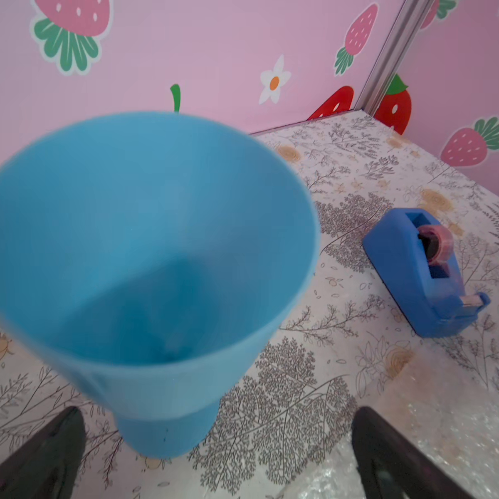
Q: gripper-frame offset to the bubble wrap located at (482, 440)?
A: 18.8 cm to the right, then 11.5 cm down, then 6.1 cm forward
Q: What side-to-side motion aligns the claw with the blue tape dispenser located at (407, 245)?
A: 16.5 cm to the right
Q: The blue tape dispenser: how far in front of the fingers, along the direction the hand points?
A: Approximately 16.4 cm
